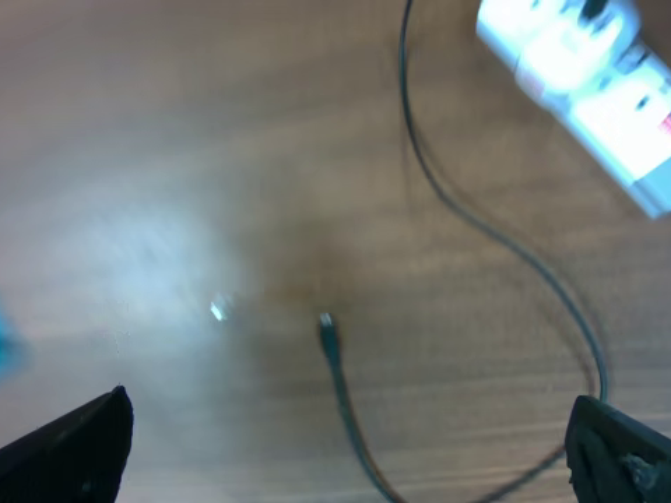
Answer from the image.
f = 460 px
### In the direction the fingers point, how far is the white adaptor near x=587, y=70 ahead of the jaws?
about 9.6 inches

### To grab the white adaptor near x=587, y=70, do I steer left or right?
right

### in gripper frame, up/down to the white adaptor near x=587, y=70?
up: 2.2 inches

